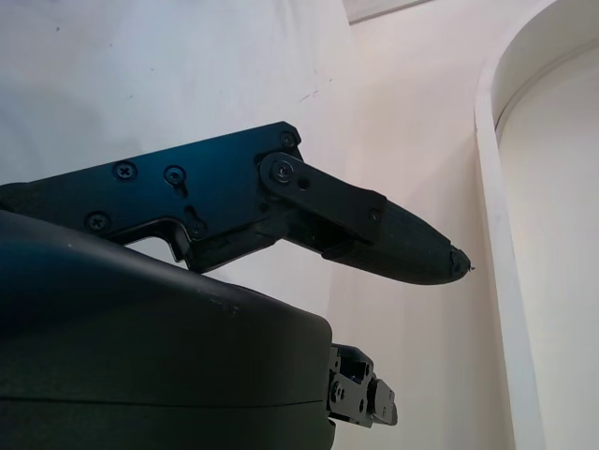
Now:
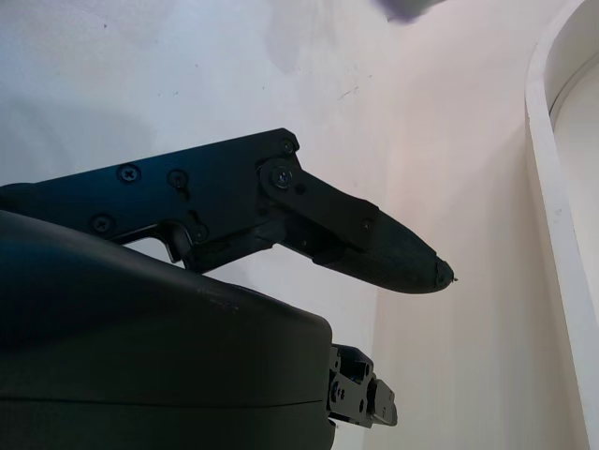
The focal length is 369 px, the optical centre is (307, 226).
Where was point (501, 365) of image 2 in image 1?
[443, 359]
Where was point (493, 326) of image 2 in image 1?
[438, 323]
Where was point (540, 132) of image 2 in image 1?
[486, 144]
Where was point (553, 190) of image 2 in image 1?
[495, 198]
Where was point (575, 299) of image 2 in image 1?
[508, 299]
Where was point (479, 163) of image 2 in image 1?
[432, 169]
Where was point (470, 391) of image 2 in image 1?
[414, 384]
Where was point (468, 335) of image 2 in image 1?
[414, 331]
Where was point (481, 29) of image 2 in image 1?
[439, 40]
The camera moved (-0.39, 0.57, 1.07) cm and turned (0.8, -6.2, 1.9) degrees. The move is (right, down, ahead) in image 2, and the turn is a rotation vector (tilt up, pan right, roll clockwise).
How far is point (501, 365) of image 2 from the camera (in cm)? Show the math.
Match in image 1: (443, 359)
Lens distortion: small
Corrected for the turn = (443, 359) rotated by (-0.8, 6.2, -1.9) degrees = (496, 366)
Disparity in x = 496 − 501 = -5 px, too small to triangulate
Depth by eye ≈ 59.1 cm
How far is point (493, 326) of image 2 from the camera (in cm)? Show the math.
Match in image 1: (438, 323)
Lens distortion: small
Corrected for the turn = (438, 323) rotated by (-0.8, 6.2, -1.9) degrees = (489, 328)
Disparity in x = 489 − 493 = -4 px, too small to triangulate
Depth by eye ≈ 62.2 cm
